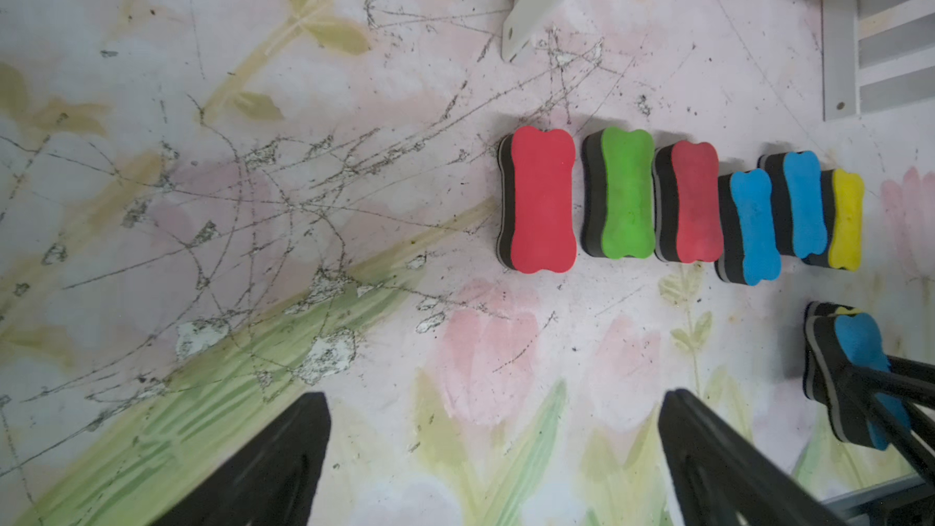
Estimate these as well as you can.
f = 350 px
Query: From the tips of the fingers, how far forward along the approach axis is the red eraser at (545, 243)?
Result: 9.4 cm.
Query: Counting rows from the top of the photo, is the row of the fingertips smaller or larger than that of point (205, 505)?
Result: Smaller.
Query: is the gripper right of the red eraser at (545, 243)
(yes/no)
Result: No.
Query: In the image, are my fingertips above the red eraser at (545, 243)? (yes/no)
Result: No.
